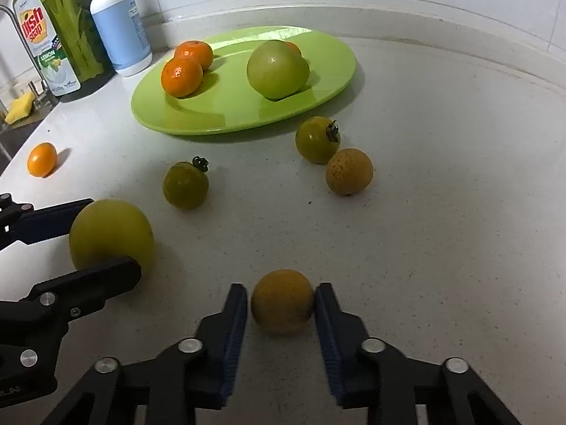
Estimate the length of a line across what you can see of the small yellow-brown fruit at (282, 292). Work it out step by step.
True span: about 2.8 cm
Endpoints: (282, 268), (282, 334)
Span in the image = 334 - 268 = 66 px
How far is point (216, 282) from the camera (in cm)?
14.5
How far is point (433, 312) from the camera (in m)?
0.12
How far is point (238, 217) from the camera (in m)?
0.17
